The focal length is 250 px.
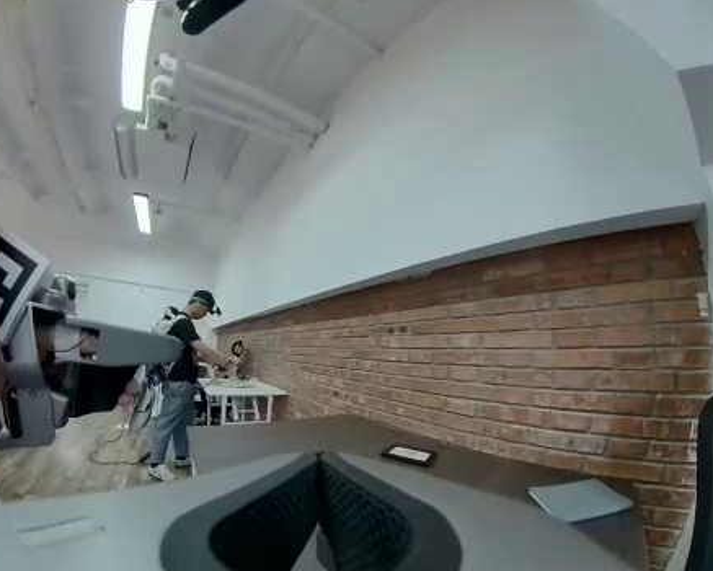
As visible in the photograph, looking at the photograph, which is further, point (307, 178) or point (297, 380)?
point (307, 178)

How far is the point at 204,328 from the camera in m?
4.390

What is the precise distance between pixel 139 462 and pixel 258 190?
3.353 metres

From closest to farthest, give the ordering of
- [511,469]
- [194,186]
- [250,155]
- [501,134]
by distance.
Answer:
1. [511,469]
2. [501,134]
3. [250,155]
4. [194,186]

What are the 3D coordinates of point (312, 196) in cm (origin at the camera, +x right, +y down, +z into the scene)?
(-30.7, -65.6, 177.1)

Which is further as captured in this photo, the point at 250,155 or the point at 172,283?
the point at 172,283

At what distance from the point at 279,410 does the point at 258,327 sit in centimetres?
104.3

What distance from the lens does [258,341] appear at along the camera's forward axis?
2.455 metres

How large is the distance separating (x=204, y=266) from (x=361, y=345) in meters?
4.534

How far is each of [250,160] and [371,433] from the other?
2.904 meters

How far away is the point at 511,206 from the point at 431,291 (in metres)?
0.438

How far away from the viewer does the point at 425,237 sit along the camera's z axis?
3.052 feet

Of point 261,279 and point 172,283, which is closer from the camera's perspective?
point 261,279

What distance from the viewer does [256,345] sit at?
8.169 ft

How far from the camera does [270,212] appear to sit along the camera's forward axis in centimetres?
249.8

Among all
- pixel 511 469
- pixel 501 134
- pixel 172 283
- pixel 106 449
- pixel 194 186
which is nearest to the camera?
pixel 511 469

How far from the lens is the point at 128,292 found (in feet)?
11.746

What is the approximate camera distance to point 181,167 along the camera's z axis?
2350 millimetres

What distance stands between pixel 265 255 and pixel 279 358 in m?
1.044

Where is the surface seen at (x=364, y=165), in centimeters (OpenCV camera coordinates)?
(5.5, -66.1, 133.9)

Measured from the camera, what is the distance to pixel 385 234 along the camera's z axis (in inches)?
43.19

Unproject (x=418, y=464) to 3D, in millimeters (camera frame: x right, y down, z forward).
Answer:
(197, 502, 592)

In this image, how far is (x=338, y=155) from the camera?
1.596 meters
